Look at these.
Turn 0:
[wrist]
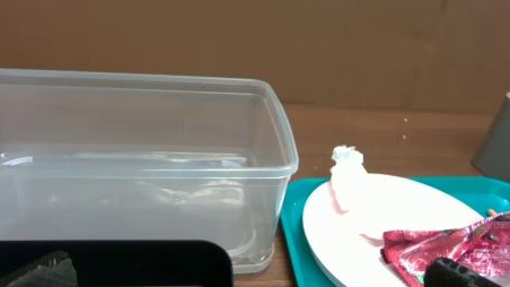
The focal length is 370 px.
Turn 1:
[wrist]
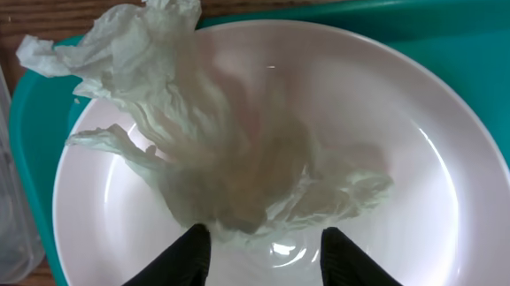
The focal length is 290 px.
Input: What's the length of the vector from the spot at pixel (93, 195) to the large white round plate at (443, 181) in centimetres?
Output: The distance from the spot at pixel (93, 195) to the large white round plate at (443, 181) is 14.9 cm.
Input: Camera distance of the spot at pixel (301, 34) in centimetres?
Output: Along the camera's viewing axis, the spot at pixel (301, 34) is 9.3 cm out.
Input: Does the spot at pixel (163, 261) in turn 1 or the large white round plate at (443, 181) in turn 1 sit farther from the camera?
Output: Between the spot at pixel (163, 261) in turn 1 and the large white round plate at (443, 181) in turn 1, the object deeper in the scene is the large white round plate at (443, 181) in turn 1.
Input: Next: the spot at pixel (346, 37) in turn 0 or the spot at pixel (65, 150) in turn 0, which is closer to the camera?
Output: The nearer to the camera, of the spot at pixel (346, 37) in turn 0 and the spot at pixel (65, 150) in turn 0, is the spot at pixel (65, 150) in turn 0.
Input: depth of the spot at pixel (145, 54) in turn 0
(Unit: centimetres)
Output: Measured from the camera, the spot at pixel (145, 54) in turn 0 is 58.4 cm away.
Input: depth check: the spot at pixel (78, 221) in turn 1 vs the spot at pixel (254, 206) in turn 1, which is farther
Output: In terms of distance to the camera, between the spot at pixel (78, 221) in turn 1 and the spot at pixel (254, 206) in turn 1 the larger belongs to the spot at pixel (78, 221) in turn 1.
